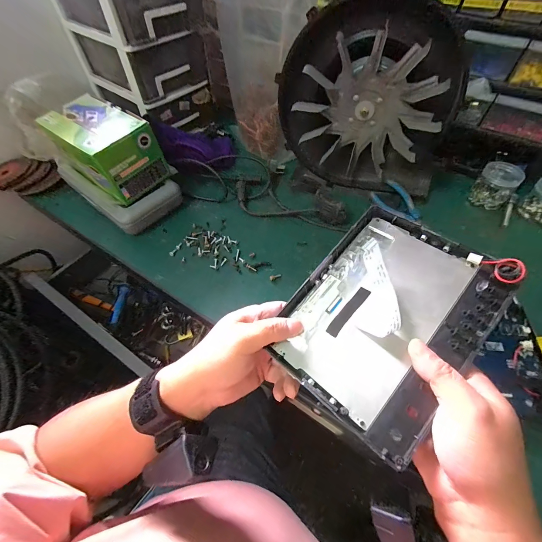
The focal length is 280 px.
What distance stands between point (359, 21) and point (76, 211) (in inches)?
22.12

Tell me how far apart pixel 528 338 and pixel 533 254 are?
203mm

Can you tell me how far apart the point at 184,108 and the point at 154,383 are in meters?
0.600

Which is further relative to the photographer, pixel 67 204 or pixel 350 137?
pixel 67 204

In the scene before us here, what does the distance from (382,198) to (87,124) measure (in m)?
0.519

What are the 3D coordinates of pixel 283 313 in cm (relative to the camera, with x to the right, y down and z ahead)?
(1.2, 4.0, 25.9)

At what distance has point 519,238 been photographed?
484 millimetres

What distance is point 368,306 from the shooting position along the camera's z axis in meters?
0.247

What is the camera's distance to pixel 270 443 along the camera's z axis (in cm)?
54.5

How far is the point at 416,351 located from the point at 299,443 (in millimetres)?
440

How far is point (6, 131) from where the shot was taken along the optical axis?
0.609m

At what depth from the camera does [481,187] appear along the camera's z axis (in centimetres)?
53.0

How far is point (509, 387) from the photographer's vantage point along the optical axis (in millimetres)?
327

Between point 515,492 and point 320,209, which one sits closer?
point 515,492

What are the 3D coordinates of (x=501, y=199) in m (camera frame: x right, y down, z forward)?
(0.429, -0.133, 0.514)

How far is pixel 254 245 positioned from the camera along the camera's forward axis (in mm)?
471

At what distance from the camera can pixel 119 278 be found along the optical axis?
66.9 cm

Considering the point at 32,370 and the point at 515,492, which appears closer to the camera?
the point at 515,492

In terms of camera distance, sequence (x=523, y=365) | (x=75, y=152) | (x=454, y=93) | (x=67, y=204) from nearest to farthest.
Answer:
(x=523, y=365) → (x=454, y=93) → (x=75, y=152) → (x=67, y=204)

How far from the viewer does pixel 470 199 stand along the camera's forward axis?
53.9 cm

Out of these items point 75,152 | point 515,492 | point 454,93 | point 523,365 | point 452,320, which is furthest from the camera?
point 75,152

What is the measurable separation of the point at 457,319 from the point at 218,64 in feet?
2.251

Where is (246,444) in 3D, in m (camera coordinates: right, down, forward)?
(-0.047, 0.336, 0.536)
